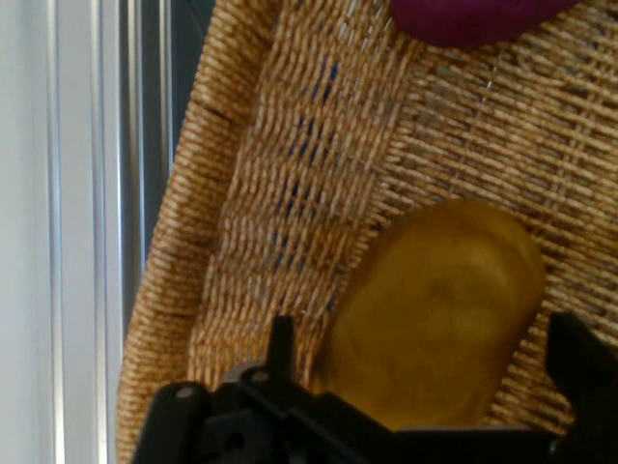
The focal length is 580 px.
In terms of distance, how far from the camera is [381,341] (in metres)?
0.178

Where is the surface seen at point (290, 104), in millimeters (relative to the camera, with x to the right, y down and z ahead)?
(-7, -44, 202)

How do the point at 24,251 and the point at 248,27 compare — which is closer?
the point at 248,27

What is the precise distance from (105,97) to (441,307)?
8.67 inches

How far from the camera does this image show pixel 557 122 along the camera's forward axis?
205 mm

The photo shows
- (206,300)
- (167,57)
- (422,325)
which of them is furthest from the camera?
(167,57)

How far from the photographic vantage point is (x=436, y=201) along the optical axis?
219 mm

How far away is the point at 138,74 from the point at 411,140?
0.166m

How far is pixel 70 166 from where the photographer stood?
319 millimetres

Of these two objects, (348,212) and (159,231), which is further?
(348,212)

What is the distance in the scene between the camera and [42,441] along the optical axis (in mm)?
331

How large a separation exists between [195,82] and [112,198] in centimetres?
14.9

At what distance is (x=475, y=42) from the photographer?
191 millimetres

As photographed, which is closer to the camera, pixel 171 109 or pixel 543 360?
pixel 543 360

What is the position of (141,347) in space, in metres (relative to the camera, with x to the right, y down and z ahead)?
(-0.054, 0.037, 0.188)

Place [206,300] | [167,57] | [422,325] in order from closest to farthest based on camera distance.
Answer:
[422,325] < [206,300] < [167,57]

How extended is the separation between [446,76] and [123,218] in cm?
18.1

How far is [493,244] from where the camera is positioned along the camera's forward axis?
17.1 centimetres

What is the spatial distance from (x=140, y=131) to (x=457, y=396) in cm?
22.0

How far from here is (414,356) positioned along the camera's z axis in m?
0.174

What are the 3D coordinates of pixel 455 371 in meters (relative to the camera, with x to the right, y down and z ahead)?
(0.043, 0.041, 0.172)

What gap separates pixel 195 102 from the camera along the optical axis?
17.8cm

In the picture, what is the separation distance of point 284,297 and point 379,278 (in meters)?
0.054
